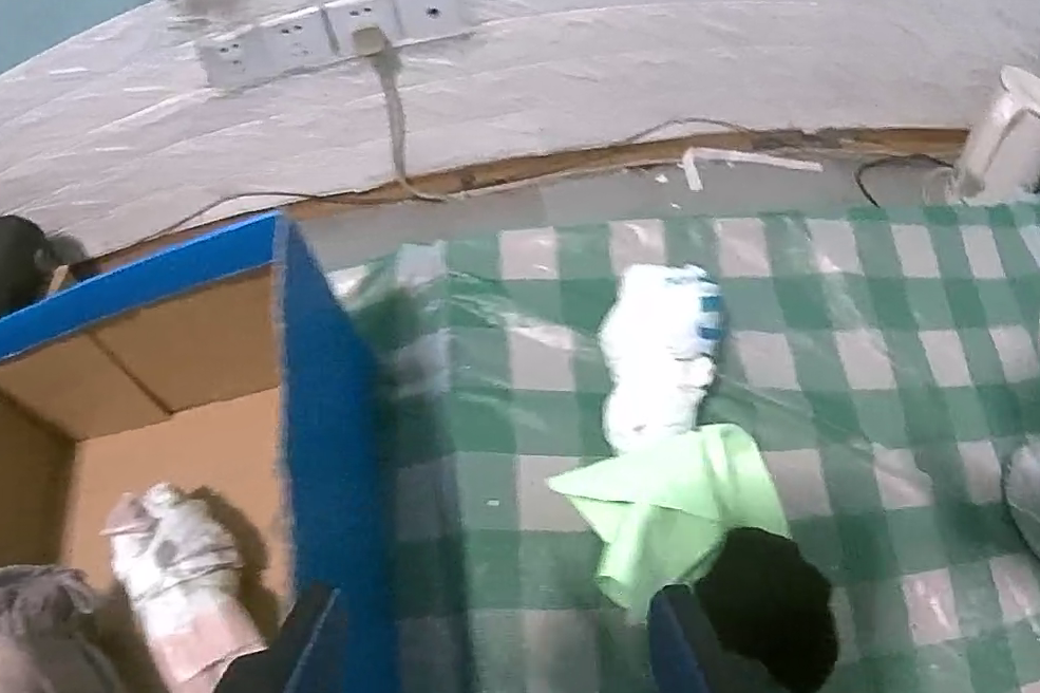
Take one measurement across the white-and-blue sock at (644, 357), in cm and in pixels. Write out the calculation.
Actual size ≈ 5.1 cm
Endpoints: (604, 357), (718, 357)
Size in the image = 718 − 604 = 114 px
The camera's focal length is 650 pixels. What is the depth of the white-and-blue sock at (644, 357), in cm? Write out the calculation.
Distance from the camera = focal length × actual size ÷ size in the image = 650 × 5.1 ÷ 114 = 29.1 cm
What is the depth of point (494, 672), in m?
0.24
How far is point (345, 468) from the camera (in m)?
0.24
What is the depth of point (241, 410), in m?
0.33
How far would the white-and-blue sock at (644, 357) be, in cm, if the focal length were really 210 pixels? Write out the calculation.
Distance from the camera = focal length × actual size ÷ size in the image = 210 × 5.1 ÷ 114 = 9.4 cm
